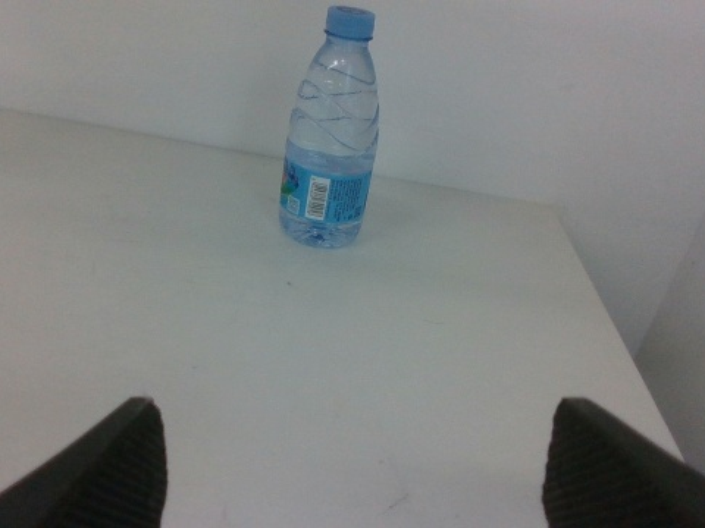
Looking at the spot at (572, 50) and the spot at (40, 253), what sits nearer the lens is the spot at (40, 253).
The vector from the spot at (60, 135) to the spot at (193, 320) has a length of 29.3 cm.
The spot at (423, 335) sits 42.8 cm from the camera.
